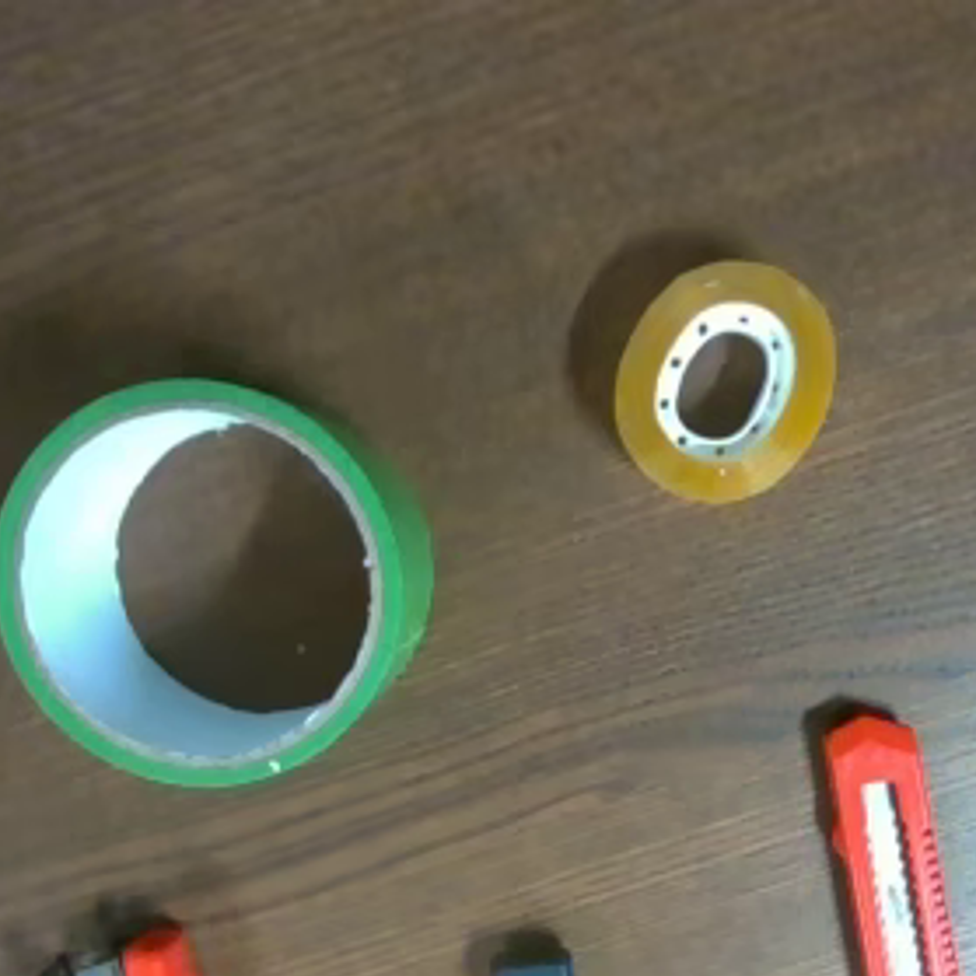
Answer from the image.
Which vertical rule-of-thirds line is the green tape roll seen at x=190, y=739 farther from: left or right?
right
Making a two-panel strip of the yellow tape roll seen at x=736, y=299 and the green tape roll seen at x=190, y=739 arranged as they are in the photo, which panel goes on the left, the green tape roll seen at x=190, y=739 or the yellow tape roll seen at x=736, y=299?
the green tape roll
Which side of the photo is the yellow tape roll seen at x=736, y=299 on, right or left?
right
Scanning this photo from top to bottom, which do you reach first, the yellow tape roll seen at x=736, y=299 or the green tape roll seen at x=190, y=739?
the yellow tape roll
